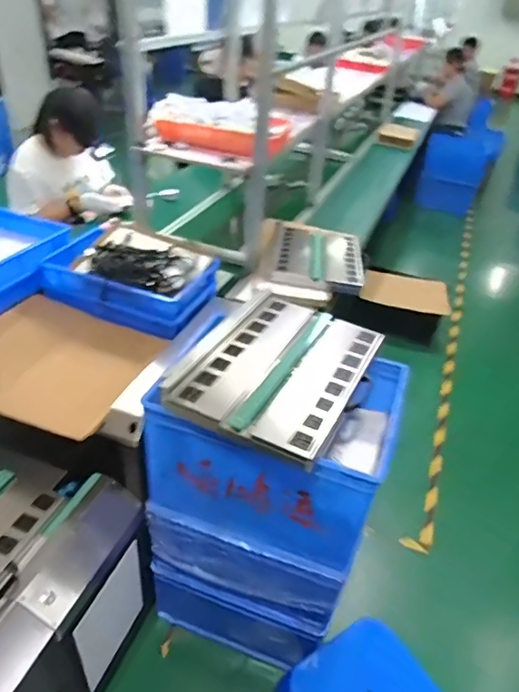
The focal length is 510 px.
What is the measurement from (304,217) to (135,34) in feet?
4.091

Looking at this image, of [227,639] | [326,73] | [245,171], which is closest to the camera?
[227,639]

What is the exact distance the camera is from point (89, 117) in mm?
1934

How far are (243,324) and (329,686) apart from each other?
2.751 ft

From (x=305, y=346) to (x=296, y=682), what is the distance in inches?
29.69

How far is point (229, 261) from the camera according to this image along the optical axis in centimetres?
188.1

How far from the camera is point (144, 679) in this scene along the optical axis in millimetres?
1412

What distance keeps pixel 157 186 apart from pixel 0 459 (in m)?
1.723

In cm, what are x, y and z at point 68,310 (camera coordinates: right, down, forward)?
(-51.5, -9.3, 141.4)

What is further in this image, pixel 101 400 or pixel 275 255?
pixel 275 255

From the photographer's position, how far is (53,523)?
1.159 meters

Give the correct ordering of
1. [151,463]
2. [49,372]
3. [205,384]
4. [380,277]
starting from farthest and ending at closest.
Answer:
[380,277], [49,372], [151,463], [205,384]

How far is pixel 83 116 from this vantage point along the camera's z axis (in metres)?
1.912

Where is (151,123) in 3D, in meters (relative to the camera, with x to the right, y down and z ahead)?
(-0.357, -0.732, 1.759)

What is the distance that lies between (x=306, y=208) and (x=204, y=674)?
2.059 meters

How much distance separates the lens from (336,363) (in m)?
1.182

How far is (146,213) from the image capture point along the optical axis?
89.76 inches

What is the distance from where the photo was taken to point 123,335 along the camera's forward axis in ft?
4.732

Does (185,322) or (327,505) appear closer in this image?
(327,505)

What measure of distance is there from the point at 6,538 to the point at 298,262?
1.351 metres

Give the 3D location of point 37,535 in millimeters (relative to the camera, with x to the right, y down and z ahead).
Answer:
(-478, 410, 1103)

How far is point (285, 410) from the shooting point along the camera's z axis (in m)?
1.041

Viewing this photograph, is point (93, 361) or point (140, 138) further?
point (140, 138)
